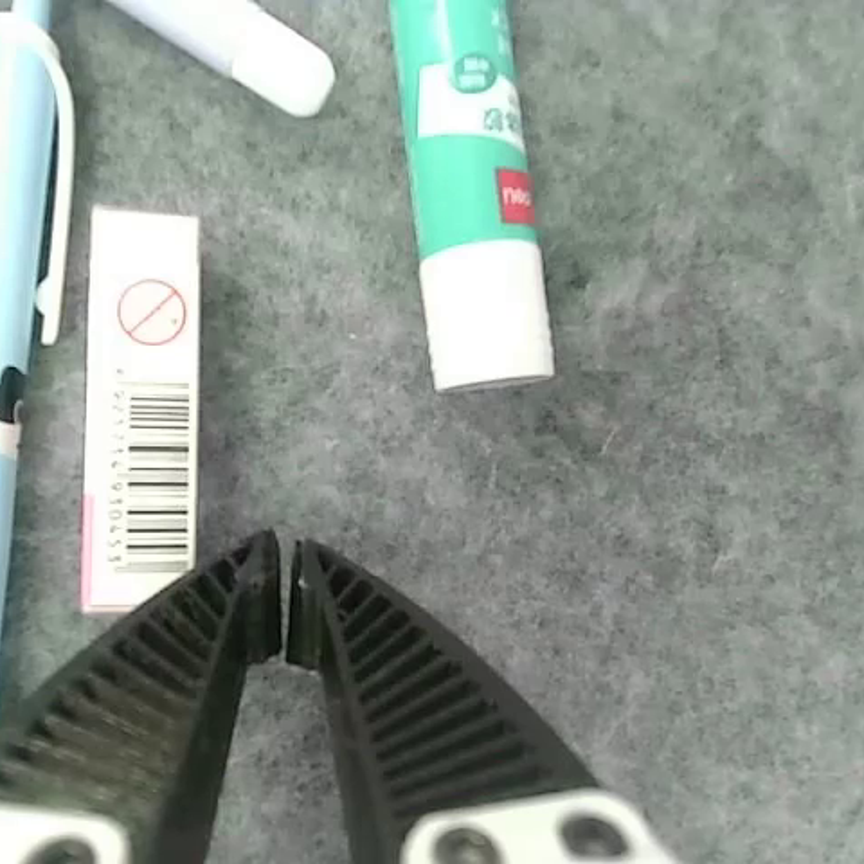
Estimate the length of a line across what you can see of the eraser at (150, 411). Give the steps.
True size ≈ 1.6 cm
Edge pixels: (84, 410), (198, 413)
Apparent size = √((198 − 84)² + (413 − 410)²) = 114 px
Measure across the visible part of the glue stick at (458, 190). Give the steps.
True size ≈ 2.0 cm
Edge pixels: (410, 197), (532, 182)
Apparent size = √((532 − 410)² + (197 − 182)²) = 123 px
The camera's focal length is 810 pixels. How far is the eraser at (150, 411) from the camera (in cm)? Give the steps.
Distance = focal length × true size ÷ apparent size = 810 × 1.6 ÷ 114 = 11.4 cm
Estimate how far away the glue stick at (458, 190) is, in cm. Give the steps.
Distance = focal length × true size ÷ apparent size = 810 × 2.0 ÷ 123 = 13.2 cm
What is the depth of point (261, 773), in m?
0.13
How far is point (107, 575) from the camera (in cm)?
11.5
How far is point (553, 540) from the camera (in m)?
0.14
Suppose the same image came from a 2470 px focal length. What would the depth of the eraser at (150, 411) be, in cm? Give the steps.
Distance = focal length × true size ÷ apparent size = 2470 × 1.6 ÷ 114 = 34.7 cm
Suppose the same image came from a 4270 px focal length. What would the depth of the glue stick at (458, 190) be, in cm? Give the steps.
Distance = focal length × true size ÷ apparent size = 4270 × 2.0 ÷ 123 = 69.4 cm
